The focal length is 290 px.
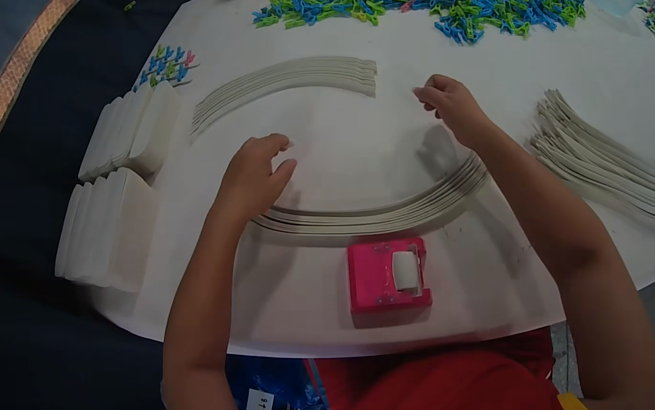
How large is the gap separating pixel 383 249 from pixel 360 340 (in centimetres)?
14.0

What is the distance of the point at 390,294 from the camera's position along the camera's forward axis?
0.367 meters

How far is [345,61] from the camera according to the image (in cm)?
54.5

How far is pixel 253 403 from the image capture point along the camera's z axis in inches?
31.52

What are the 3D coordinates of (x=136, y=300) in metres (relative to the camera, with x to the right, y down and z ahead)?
(-0.389, 0.197, 0.477)

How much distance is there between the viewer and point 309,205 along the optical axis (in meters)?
0.468

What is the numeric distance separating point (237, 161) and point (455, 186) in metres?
0.324

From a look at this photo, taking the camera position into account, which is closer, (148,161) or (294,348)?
(294,348)

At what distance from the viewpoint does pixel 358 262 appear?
391mm

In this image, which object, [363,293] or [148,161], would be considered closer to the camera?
[363,293]

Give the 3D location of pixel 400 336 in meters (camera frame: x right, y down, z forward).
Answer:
(0.100, 0.189, 0.380)

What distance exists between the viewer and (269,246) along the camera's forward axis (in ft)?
1.494

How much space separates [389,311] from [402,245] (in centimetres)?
9.7

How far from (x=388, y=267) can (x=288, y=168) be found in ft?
0.638

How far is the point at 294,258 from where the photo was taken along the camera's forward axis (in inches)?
17.33

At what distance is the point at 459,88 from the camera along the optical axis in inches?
14.59

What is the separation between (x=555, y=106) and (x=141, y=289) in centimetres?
89.8

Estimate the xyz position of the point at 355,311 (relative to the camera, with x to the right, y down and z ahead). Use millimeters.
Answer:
(37, 147, 383)

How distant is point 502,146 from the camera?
0.335m

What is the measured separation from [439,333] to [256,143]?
37.6 cm
